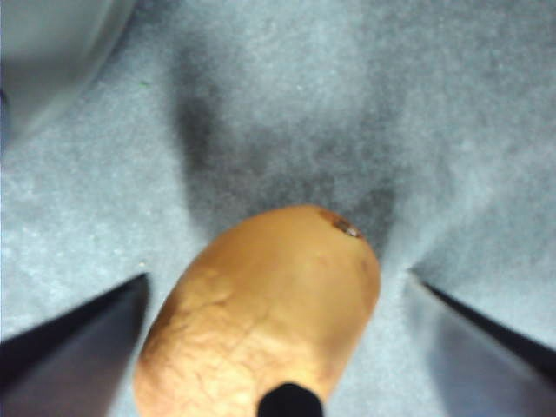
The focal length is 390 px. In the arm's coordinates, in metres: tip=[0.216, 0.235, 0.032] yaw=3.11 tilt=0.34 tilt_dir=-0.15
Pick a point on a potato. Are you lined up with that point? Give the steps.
Potato: at (261, 304)
Where the gripper would land: (288, 301)
Gap right in the picture ≈ -0.001 m
Gap up in the picture ≈ 0.010 m
Picture right, in the arm's axes = (cos(yaw), sin(yaw)) = (cos(3.11), sin(3.11)) = (-1.000, 0.032)
Picture up, in the arm's axes = (-sin(yaw), cos(yaw)) = (-0.032, -1.000)
Move = gap right · picture right + gap up · picture up = -0.001 · (-1.000, 0.032) + 0.010 · (-0.032, -1.000) = (0.001, -0.010) m
New position = tip + move = (0.216, 0.235) + (0.001, -0.010) = (0.217, 0.225) m
Length of the move = √(0.001² + (-0.010)²) = 0.010 m
Lined up (within 0.02 m)? 0.010 < 0.02, so yes
